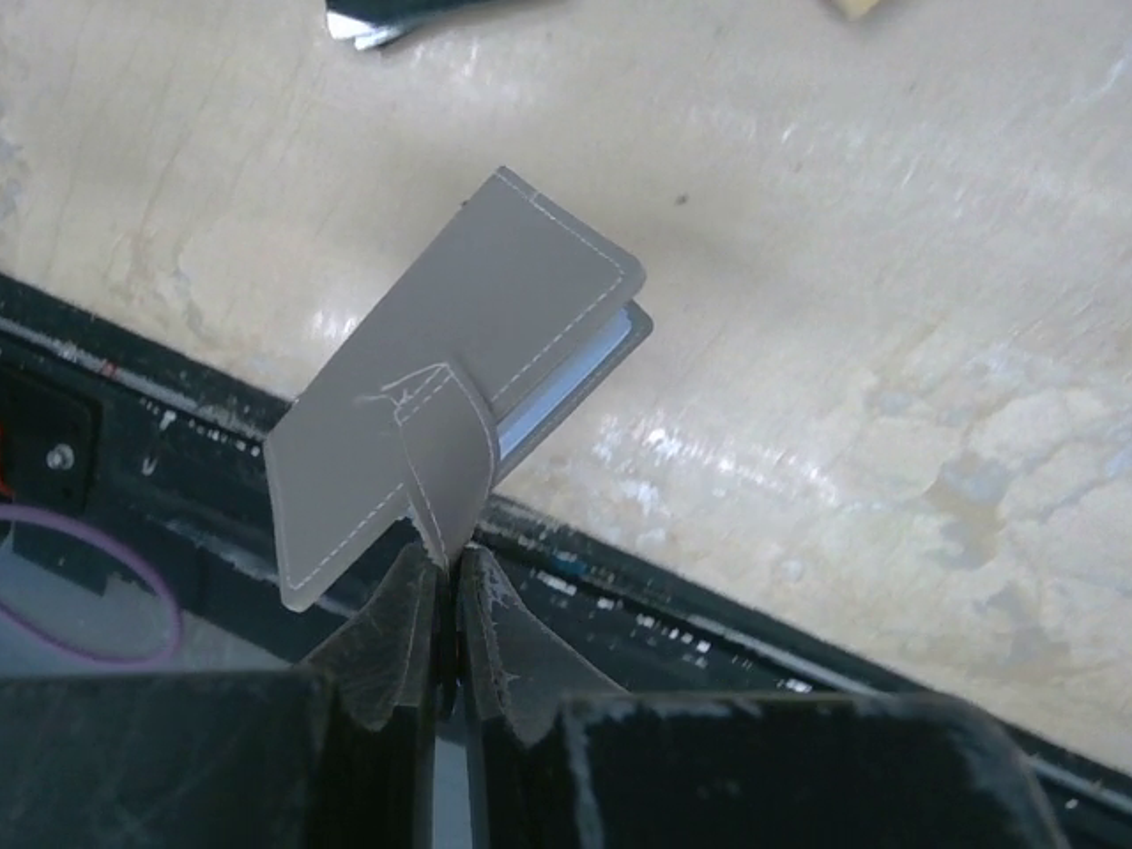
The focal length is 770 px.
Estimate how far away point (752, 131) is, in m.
0.279
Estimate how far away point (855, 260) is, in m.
0.281
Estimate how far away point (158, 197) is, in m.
0.362
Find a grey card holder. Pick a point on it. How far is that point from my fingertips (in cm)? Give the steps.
Where the fingertips would meet: pixel (453, 571), depth: about 14.8 cm
Grey card holder: pixel (508, 322), depth: about 16.1 cm
Ahead = object depth - fingertip depth = 16.1 - 14.8 = 1.3 cm
Right of the fingertips: about 1.1 cm
Down from the fingertips: about -5.0 cm
Distance = sqrt(ahead^2 + right^2 + down^2) = sqrt(1.3^2 + 1.1^2 + (-5.0)^2) = 5.3 cm
